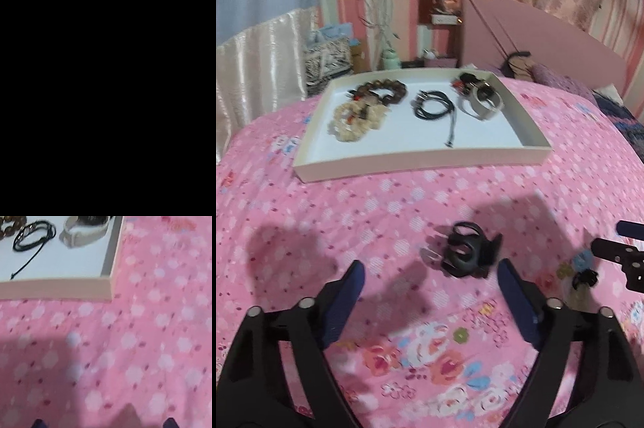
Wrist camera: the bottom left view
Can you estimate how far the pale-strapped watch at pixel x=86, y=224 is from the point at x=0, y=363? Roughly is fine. Roughly 24 centimetres.
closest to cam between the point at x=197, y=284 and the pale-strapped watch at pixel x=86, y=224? The point at x=197, y=284 is closer to the camera.
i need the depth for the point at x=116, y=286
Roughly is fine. 24 centimetres or so.
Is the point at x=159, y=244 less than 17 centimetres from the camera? no
